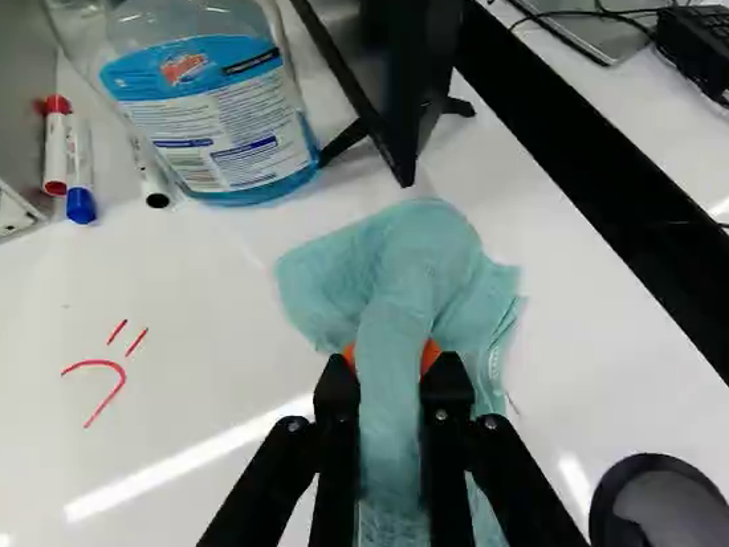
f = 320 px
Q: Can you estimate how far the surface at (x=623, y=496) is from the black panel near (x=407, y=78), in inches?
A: Approx. 10.4 in
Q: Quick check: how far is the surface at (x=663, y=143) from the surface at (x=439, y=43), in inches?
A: Approx. 9.9 in
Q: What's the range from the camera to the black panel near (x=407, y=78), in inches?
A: Approx. 6.6 in
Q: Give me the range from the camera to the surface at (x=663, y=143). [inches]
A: Approx. 10.3 in
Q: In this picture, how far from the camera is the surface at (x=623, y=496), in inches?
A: Approx. 6.4 in
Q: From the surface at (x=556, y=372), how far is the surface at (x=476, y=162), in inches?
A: Approx. 7.3 in
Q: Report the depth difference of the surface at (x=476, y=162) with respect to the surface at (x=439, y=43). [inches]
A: Approx. 4.4 in
